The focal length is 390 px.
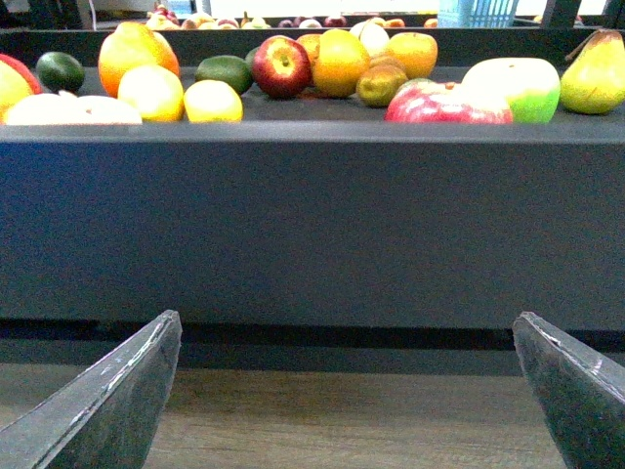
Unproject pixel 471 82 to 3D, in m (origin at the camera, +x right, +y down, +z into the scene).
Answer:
(0.160, -0.158, 0.391)

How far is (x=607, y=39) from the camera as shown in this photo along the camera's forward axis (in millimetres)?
452

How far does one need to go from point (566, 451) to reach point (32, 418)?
0.339 feet

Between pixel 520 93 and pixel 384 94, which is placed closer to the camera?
pixel 520 93

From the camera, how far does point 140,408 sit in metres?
0.080

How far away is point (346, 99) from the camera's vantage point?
0.568 m

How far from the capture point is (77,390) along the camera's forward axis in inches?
2.70

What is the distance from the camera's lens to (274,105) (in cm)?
54.1

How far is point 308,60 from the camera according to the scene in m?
0.548

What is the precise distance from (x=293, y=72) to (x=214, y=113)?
16.8 centimetres

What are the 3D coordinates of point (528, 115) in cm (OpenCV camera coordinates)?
(21.9, -12.5, 39.0)

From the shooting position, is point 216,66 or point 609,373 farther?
point 216,66

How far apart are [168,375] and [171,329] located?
0.035 feet

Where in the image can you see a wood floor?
(342, 429)

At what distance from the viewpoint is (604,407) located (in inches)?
2.86

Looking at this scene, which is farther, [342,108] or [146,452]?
[342,108]

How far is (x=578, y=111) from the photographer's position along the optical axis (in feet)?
1.561

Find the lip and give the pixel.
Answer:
[313, 224]
